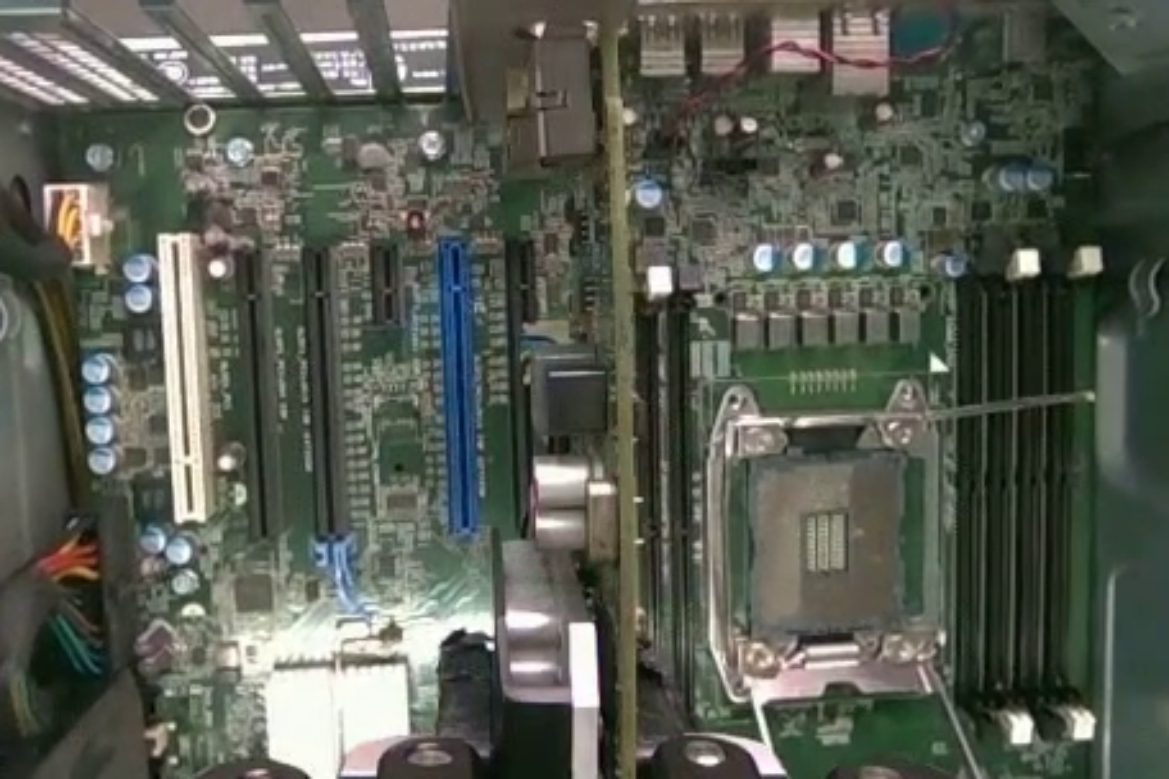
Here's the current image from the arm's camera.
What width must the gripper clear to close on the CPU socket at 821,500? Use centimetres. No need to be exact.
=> about 8cm
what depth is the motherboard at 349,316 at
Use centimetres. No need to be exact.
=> about 31cm
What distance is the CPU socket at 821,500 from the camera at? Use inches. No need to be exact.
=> about 13in
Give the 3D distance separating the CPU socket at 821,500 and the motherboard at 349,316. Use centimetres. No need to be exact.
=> about 16cm
